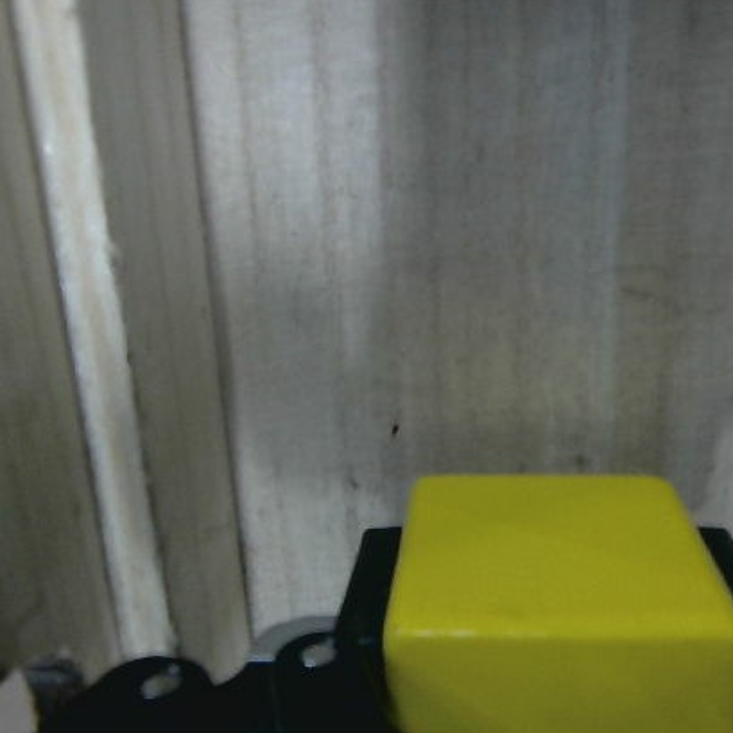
What side-to-side motion aligns the claw with the yellow block? Right 0.002 metres
